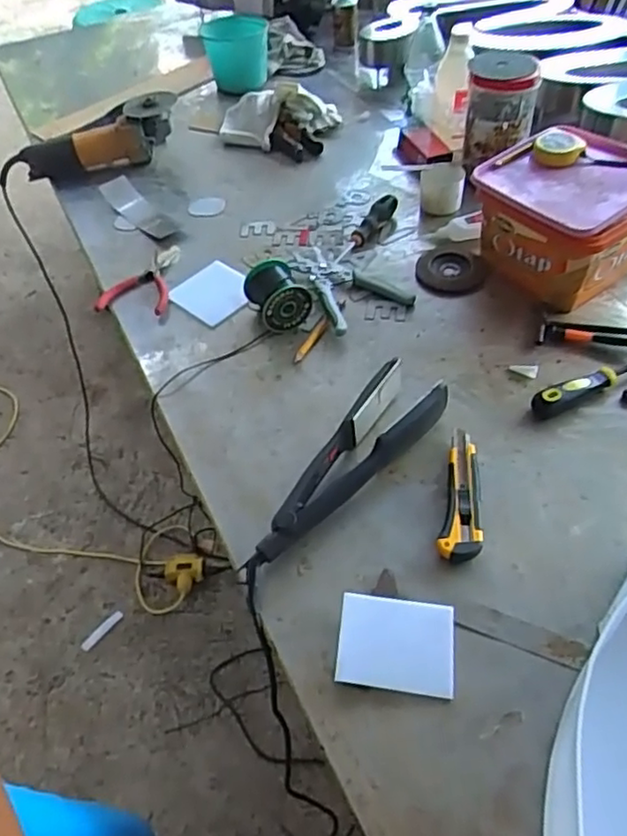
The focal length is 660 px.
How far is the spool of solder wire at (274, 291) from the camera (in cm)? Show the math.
Edge pixels: (258, 263), (298, 326)
True size parallel to the image plane ≈ 10.1 cm
Size in pixels = √((298 - 258)² + (326 - 263)²) = 75 px
Depth = focal length · true size / size in pixels = 660 · 10.1 / 75 = 88.9 cm
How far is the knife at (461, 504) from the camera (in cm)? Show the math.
Edge pixels: (469, 435), (451, 563)
True size parallel to the image plane ≈ 13.5 cm
Size in pixels = √((469 - 451)² + (563 - 435)²) = 129 px
Depth = focal length · true size / size in pixels = 660 · 13.5 / 129 = 69.1 cm
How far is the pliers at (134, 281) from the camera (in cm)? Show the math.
Edge pixels: (96, 311), (179, 246)
True size parallel to the image plane ≈ 15.7 cm
Size in pixels = √((179 - 96)² + (311 - 246)²) = 105 px
Depth = focal length · true size / size in pixels = 660 · 15.7 / 105 = 98.7 cm
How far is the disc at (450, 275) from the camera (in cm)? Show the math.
Edge pixels: (415, 268), (485, 278)
True size parallel to the image plane ≈ 10.3 cm
Size in pixels = √((485 - 415)² + (278 - 268)²) = 71 px
Depth = focal length · true size / size in pixels = 660 · 10.3 / 71 = 95.7 cm
